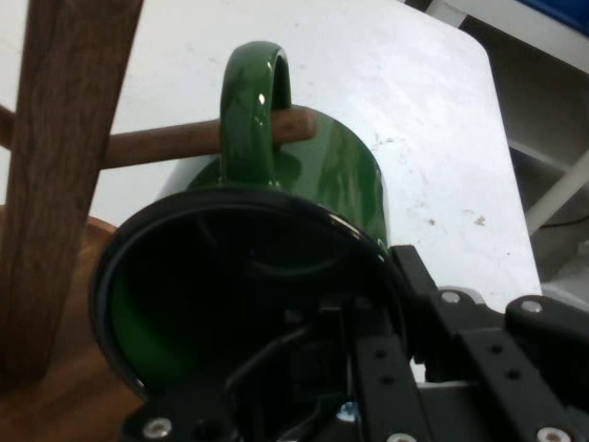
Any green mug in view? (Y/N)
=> Y
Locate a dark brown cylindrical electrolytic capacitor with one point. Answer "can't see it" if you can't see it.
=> can't see it
